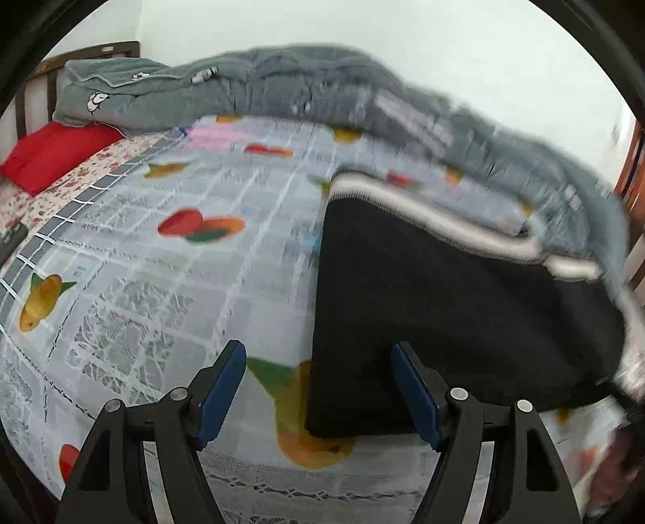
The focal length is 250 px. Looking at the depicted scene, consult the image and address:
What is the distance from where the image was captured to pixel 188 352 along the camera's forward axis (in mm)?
119

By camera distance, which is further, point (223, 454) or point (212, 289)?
point (212, 289)

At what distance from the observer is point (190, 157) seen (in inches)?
11.95

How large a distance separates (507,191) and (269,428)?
2.175ft

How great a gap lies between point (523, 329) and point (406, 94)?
0.49 meters

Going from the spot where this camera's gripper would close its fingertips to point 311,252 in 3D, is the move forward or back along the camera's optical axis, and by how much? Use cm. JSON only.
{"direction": "forward", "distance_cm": 6.5}

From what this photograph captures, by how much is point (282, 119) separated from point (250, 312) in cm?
45.5

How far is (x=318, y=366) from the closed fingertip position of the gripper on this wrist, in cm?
1.8

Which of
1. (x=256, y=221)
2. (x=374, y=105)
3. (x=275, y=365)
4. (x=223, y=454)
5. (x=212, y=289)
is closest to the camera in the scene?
(x=223, y=454)

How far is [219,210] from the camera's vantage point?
0.22 metres

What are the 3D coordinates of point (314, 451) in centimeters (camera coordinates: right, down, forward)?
(-0.2, 7.9, 9.6)

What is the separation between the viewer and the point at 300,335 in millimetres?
142

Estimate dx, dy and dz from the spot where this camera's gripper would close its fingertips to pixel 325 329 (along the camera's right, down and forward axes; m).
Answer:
(0.004, -0.010, -0.003)

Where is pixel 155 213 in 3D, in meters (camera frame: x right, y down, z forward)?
(-0.159, -0.065, 0.198)

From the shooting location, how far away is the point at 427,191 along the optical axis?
369 millimetres

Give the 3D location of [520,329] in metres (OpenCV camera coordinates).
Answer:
(0.152, 0.037, 0.140)

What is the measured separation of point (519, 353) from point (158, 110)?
0.69 meters

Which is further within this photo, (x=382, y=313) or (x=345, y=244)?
(x=345, y=244)

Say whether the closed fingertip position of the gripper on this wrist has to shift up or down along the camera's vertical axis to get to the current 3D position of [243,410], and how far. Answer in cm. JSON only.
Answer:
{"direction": "down", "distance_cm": 2.8}

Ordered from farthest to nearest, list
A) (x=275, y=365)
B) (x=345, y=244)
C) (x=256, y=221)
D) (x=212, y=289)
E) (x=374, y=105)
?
(x=374, y=105), (x=256, y=221), (x=345, y=244), (x=212, y=289), (x=275, y=365)

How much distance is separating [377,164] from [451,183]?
171 mm

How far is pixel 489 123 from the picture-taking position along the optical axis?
1.335 ft

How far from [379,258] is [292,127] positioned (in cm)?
38.9

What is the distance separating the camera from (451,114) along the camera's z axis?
0.39 metres

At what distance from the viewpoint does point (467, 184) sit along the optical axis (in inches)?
17.66

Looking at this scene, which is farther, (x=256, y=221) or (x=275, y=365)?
(x=256, y=221)

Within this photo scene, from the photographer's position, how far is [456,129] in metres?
0.39
